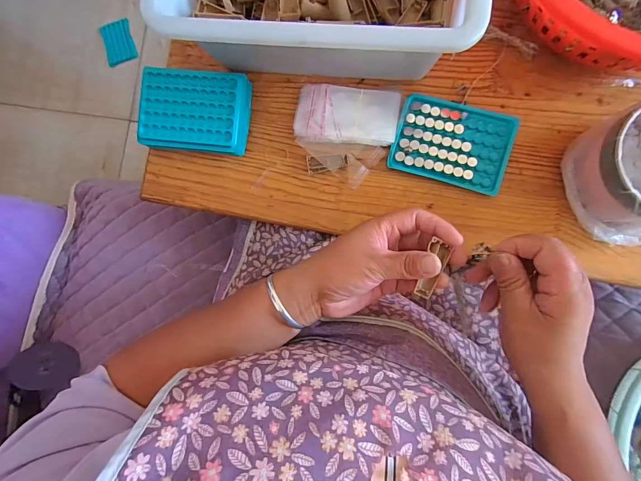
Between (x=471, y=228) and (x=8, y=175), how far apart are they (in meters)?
1.332

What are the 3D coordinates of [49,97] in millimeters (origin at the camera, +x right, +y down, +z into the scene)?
(-836, -440, 1088)

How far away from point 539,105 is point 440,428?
0.387 metres

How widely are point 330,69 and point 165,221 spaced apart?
0.335 m

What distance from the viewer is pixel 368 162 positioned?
1.401ft

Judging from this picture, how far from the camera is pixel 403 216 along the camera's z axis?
0.310 m

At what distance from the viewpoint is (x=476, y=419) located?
0.222 metres

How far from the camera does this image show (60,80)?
107.4 centimetres

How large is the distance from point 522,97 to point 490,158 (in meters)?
0.083

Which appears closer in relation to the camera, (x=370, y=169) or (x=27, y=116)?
(x=370, y=169)

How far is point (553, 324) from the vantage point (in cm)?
25.5

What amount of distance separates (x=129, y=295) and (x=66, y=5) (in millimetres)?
1052

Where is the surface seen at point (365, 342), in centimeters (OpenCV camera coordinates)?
(4.2, 9.6, 33.5)

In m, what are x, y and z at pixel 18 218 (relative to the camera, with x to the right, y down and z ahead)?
(-0.438, -0.032, 0.512)

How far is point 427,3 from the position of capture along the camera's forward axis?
0.353 meters

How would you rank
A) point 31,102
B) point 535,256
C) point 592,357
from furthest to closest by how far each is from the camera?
point 31,102 > point 592,357 > point 535,256

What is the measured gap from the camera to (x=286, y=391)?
0.221 meters

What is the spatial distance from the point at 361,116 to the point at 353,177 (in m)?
0.073

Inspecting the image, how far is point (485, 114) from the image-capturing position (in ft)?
1.359

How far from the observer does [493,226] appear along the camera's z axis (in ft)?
1.340

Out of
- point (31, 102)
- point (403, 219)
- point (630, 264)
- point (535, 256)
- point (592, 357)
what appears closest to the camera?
point (535, 256)

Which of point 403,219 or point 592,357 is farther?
point 592,357
